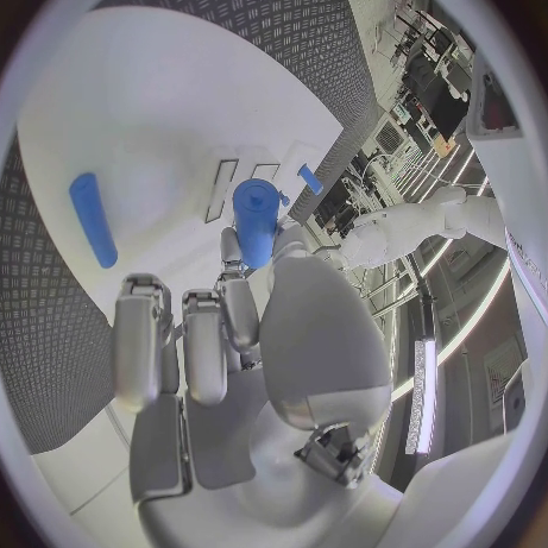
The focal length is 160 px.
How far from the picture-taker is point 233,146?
0.363 feet

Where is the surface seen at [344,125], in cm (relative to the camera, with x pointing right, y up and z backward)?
(13.7, 22.7, -24.0)

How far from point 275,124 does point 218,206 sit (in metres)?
0.083

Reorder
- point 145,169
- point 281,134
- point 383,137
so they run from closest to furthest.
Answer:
point 145,169 → point 281,134 → point 383,137

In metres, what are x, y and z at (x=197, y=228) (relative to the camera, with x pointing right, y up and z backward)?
(-0.078, 0.037, -0.151)

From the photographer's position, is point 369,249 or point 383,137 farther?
point 383,137

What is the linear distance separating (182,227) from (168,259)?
1.43 inches

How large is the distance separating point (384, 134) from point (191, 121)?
8.981ft

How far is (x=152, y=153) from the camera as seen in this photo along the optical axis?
6.5cm

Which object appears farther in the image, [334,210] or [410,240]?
[334,210]

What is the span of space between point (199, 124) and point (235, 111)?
0.028 metres

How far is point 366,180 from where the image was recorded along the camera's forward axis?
622 mm

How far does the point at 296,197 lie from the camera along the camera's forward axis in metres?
0.342

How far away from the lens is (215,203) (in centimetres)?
13.2

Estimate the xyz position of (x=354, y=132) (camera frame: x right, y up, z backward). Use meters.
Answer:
(0.206, 0.284, -0.314)

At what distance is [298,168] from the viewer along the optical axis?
0.233 metres

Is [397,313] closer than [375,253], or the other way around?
[375,253]

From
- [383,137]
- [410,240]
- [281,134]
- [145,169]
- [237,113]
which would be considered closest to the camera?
[145,169]

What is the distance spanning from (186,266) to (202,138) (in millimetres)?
133

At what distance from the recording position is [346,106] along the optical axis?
19.0 centimetres

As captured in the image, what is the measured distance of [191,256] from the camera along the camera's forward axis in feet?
0.578

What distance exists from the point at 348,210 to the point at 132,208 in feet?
6.234

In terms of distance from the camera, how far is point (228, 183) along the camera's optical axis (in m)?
0.125
